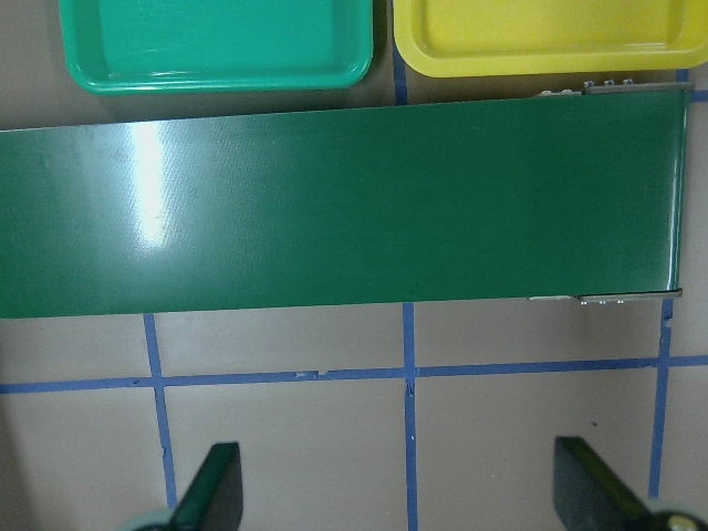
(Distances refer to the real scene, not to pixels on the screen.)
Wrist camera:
**Question:** Based on this photo, what's the distance between point (584, 281) and point (97, 147)?
**Answer:** 388 millimetres.

**Question:** Give me the depth of point (347, 334).
**Answer:** 484 millimetres.

**Question:** Give me the range from the camera to point (563, 449).
**Answer:** 138 millimetres.

